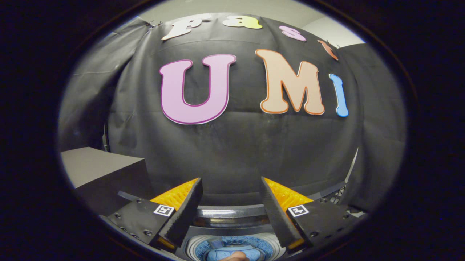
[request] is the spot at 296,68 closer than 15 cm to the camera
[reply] No.
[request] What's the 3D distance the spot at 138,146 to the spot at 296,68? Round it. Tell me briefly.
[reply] distance from the spot at 138,146 to the spot at 296,68 is roughly 74 cm
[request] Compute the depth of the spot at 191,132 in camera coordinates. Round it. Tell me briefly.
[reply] The spot at 191,132 is at a depth of 37 cm.
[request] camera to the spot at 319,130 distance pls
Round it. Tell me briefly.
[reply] The estimated depth of the spot at 319,130 from the camera is 40 cm.
